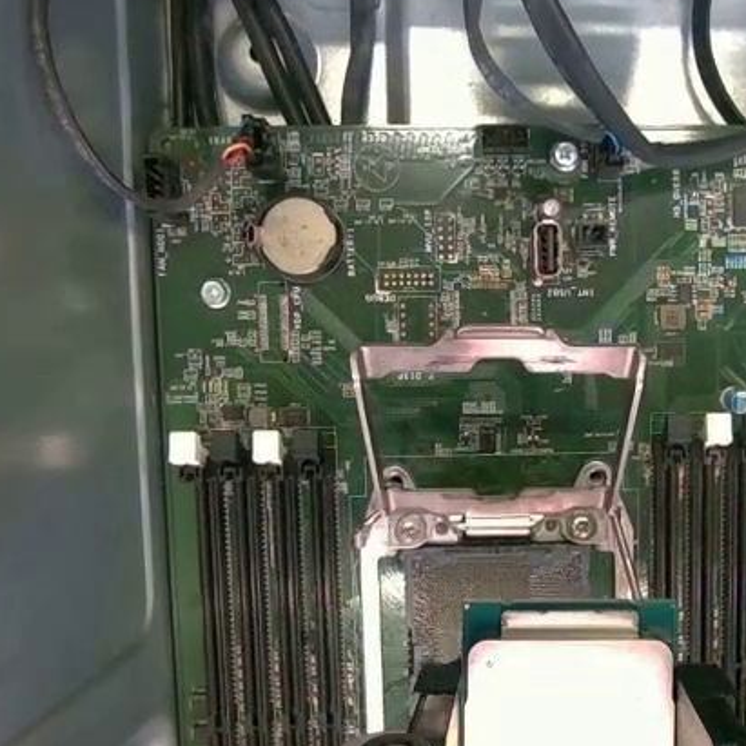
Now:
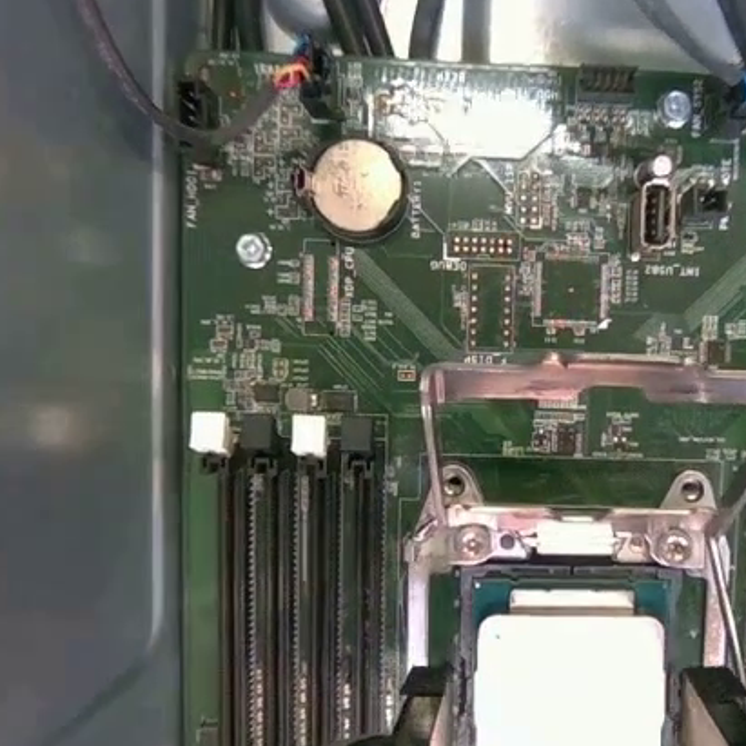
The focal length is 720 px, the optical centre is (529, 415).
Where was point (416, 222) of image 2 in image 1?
[351, 263]
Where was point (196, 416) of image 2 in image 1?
[173, 435]
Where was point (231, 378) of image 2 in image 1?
[202, 401]
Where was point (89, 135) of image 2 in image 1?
[72, 213]
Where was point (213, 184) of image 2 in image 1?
[179, 239]
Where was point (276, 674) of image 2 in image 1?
[253, 648]
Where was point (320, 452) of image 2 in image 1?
[277, 460]
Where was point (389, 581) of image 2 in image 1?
[344, 567]
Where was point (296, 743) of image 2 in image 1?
[273, 706]
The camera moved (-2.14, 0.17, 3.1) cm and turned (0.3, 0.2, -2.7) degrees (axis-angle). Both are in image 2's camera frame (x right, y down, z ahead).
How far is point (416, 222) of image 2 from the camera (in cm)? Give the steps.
In image 1: (351, 263)
Lens distortion: small
Without the rotation = (351, 263) rotated by (-0.3, -0.2, 2.7) degrees = (356, 259)
Shift in x = 356 - 416 = -60 px
Pixels from centre = 356 - 529 = -173 px
Depth = (focal length · move right - pixels from centre · move ahead) / shift = (720 · (-2.14) - (-173) · 3.1) / (-60) = (-1540.8 - (-536.3)) / (-60) = -1004.5 / (-60) = 16.7 cm
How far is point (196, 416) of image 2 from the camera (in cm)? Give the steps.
In image 1: (173, 435)
Lens distortion: small
Without the rotation = (173, 435) rotated by (-0.3, -0.2, 2.7) degrees = (169, 422)
Shift in x = 169 - 196 = -27 px
Pixels from centre = 169 - 529 = -360 px
Depth = (focal length · move right - pixels from centre · move ahead) / shift = (720 · (-2.14) - (-360) · 3.1) / (-27) = (-1540.8 - (-1116)) / (-27) = -424.8 / (-27) = 15.7 cm
